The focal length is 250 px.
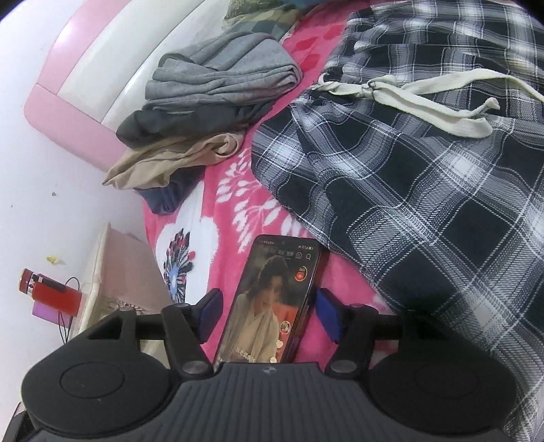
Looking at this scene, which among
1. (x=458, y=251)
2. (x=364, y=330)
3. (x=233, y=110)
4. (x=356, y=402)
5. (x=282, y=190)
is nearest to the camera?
(x=356, y=402)

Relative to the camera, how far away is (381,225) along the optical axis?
124mm

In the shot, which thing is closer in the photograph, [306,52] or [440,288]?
[440,288]

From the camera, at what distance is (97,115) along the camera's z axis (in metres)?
0.563

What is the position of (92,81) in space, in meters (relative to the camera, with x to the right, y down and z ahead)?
(-0.513, -0.437, 0.509)

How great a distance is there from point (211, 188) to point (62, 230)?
79.8cm

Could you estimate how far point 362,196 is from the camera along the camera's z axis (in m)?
0.136

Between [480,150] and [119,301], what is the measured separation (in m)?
0.636

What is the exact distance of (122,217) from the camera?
2.728 feet

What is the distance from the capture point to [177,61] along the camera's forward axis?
0.318 m

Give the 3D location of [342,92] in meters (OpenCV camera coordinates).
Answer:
(0.071, -0.133, 0.211)

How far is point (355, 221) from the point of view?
13.3cm

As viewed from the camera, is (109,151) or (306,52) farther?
(109,151)

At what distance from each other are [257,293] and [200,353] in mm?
127

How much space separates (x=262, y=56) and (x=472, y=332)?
1.437ft

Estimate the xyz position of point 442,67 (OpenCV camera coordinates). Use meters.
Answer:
(0.142, -0.135, 0.139)

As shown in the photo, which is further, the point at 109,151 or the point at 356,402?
the point at 109,151

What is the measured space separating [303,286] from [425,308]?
0.268 feet

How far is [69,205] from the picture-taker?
2.312 feet

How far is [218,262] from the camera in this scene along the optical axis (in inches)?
9.88

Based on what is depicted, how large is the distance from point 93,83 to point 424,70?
0.795 m

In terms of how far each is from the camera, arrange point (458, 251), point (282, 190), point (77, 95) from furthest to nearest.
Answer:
point (77, 95) → point (282, 190) → point (458, 251)

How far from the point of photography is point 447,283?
9.7cm
